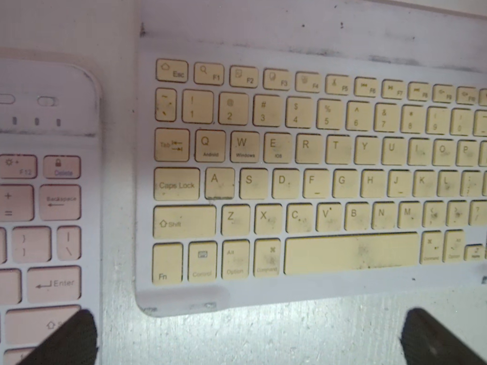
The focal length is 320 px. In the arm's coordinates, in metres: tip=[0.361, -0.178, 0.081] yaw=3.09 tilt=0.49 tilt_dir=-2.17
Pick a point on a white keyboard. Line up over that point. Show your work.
White keyboard: at (333, 173)
Spot straight below the gripper: (213, 252)
Error right in the picture ~ 0.065 m
Error up in the picture ~ 0.034 m
Picture right, in the arm's axes = (cos(yaw), sin(yaw)) = (cos(3.09), sin(3.09)) = (-0.999, 0.052)
Picture up, in the arm's axes = (-sin(yaw), cos(yaw)) = (-0.052, -0.999)
Move = error right * picture right + error up * picture up = 0.065 * (-0.999, 0.052) + 0.034 * (-0.052, -0.999) = (-0.067, -0.031) m
Goal = tip + move = (0.361, -0.178) + (-0.067, -0.031) = (0.294, -0.209) m
Distance to move = sqrt((-0.067)**2 + (-0.031)**2) = 0.074 m
Lined up before the move (within 0.02 m)? 0.074 >= 0.02, so no
